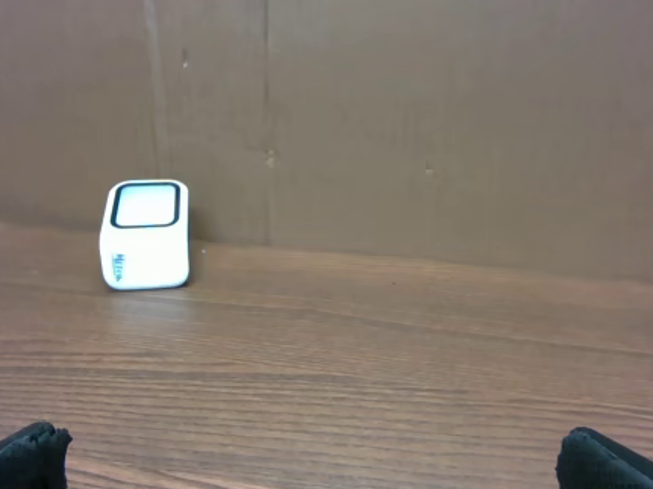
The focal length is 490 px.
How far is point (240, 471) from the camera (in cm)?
31.7
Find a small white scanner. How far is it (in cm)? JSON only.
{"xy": [144, 258], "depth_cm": 51.3}
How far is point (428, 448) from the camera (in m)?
0.340
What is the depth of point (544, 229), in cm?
58.6
